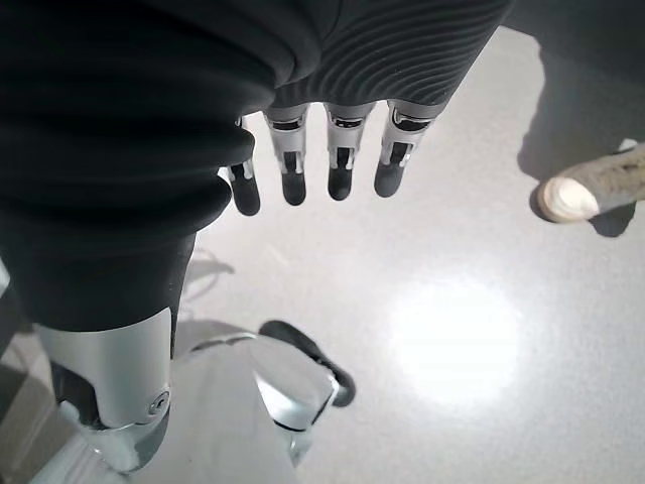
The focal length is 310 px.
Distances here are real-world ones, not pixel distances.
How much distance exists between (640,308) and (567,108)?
1.386 feet

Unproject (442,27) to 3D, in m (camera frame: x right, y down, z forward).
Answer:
(0.027, -0.047, 0.067)

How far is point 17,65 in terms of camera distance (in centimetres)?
3.7

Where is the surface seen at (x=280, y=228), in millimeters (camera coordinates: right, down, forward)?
(-78, -32, 648)

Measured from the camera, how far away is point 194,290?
2.076 ft

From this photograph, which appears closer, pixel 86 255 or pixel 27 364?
pixel 86 255

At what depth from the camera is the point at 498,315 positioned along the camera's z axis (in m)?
0.58

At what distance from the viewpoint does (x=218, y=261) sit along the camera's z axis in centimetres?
64.2

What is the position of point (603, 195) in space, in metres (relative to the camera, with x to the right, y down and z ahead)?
(0.500, -0.085, 0.541)

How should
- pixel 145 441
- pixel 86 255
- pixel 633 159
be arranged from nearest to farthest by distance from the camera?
pixel 86 255
pixel 145 441
pixel 633 159

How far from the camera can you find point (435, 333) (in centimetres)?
58.0

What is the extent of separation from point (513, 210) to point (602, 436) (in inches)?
16.58

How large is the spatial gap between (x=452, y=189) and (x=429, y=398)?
40.6cm

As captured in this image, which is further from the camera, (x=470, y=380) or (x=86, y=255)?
(x=470, y=380)

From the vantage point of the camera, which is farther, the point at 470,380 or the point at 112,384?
the point at 470,380

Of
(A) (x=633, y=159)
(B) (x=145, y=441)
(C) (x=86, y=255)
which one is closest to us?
(C) (x=86, y=255)

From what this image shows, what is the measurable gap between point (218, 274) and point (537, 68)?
0.83m

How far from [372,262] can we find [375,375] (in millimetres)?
210

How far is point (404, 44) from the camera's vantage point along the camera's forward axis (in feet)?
0.23

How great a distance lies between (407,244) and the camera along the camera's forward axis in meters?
0.62

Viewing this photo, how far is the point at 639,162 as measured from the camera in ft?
1.67

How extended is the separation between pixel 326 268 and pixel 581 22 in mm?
814

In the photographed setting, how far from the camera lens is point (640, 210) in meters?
0.60
